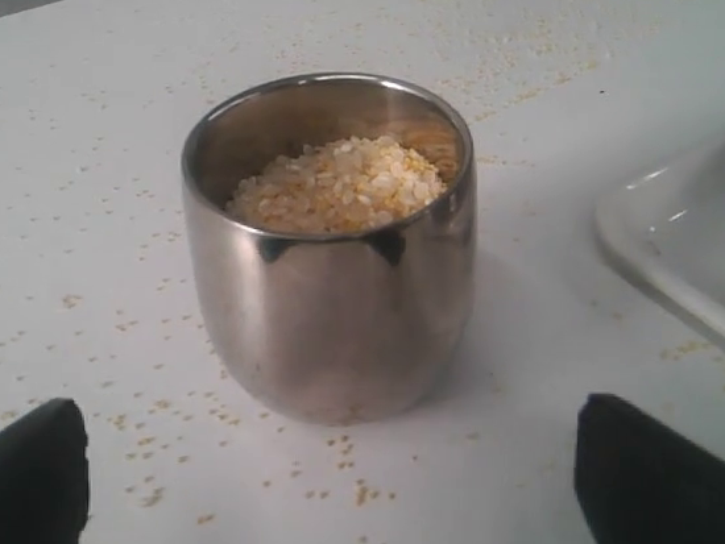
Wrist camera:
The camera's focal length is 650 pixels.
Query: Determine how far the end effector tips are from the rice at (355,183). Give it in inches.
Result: About 3.1 inches straight-line.
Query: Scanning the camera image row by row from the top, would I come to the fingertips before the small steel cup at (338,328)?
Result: No.
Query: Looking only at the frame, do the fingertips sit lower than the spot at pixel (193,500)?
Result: No.
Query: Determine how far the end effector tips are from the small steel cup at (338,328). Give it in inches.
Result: About 1.3 inches straight-line.
